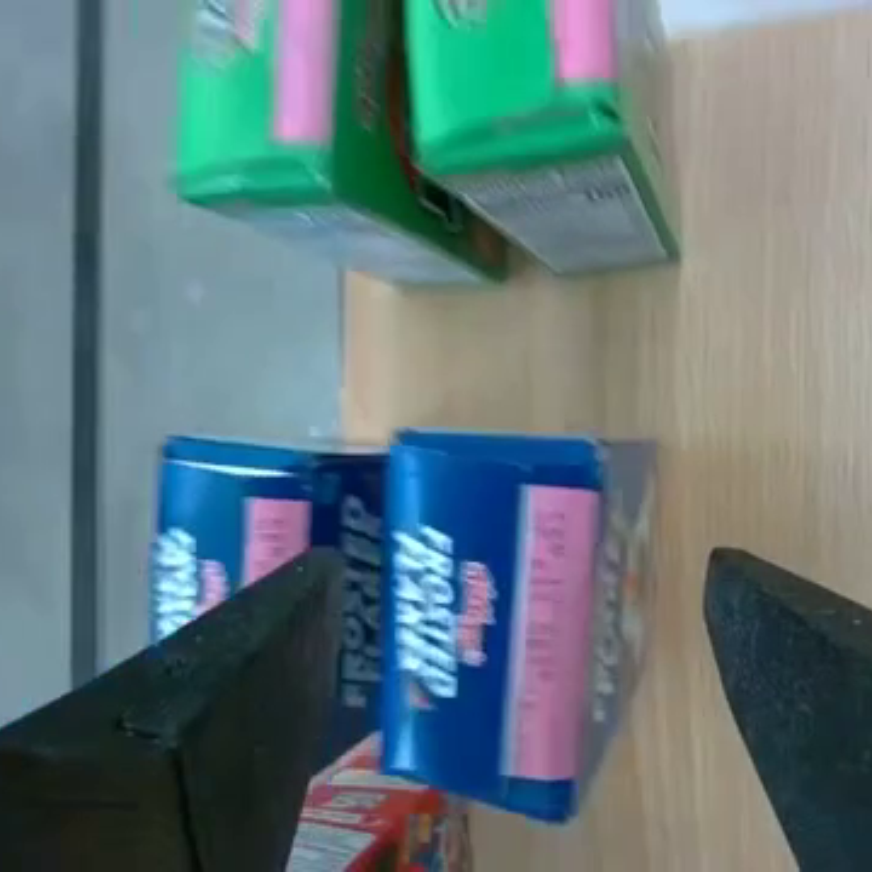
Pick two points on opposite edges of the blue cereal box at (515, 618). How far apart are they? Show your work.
Real size ≈ 7.0 cm
Opposite edges: (508, 808), (523, 436)
Size in pixels = √((523 - 508)² + (808 - 436)²) = 372 px
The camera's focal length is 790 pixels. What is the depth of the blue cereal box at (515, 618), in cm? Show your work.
Distance = focal length × real size / size in pixels = 790 × 7.0 / 372 = 14.9 cm
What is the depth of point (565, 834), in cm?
27.0
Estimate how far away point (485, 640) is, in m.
0.147
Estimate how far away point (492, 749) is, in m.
0.146
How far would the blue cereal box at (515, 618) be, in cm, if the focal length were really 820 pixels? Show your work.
Distance = focal length × real size / size in pixels = 820 × 7.0 / 372 = 15.4 cm
